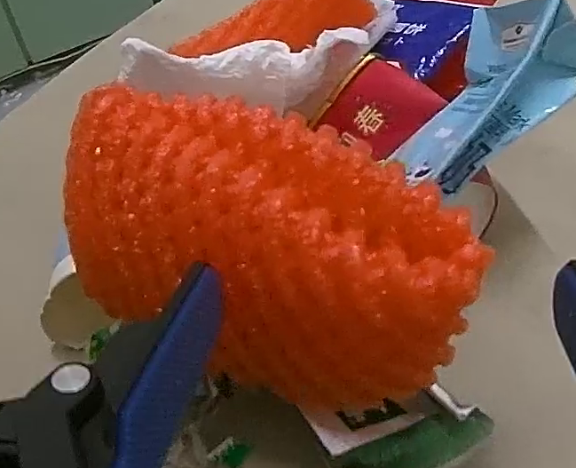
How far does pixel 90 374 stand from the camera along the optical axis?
3.22 inches

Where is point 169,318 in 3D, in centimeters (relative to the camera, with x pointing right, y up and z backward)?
(-2.2, -1.6, -10.0)

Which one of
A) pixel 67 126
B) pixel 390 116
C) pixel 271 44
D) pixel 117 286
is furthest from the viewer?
pixel 67 126

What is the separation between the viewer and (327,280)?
116 mm

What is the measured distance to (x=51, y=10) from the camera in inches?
54.70

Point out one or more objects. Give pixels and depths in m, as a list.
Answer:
- red can (378, 111): 0.214 m
- light blue carton (511, 93): 0.158 m

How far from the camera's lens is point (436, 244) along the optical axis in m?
0.114

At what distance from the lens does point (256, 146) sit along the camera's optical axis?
13.0cm

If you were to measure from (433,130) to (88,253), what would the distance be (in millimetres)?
115

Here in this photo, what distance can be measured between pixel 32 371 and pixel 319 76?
181 mm

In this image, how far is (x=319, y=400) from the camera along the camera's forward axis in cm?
13.9

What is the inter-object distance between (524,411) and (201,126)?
138 millimetres

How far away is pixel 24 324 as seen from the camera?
24.4 cm

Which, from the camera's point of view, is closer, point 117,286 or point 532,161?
point 117,286

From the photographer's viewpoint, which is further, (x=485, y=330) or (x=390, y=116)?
(x=390, y=116)

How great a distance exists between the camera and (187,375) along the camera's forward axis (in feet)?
0.336

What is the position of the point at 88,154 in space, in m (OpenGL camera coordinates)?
(-0.056, 0.020, -0.143)
